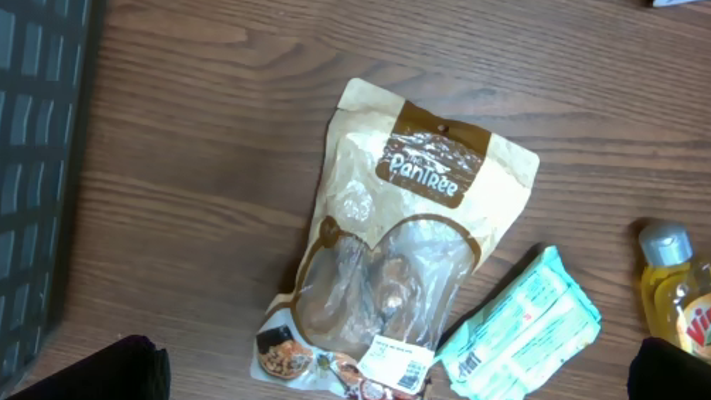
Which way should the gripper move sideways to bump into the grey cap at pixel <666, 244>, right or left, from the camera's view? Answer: right
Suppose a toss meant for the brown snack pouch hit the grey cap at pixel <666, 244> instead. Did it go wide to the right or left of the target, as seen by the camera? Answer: right
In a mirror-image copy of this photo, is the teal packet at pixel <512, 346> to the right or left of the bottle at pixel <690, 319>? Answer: right
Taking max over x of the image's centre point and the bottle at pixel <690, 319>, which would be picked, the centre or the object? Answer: the object
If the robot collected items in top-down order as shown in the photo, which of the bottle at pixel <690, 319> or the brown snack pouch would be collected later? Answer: the bottle
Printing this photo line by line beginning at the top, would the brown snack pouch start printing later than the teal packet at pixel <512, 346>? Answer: no
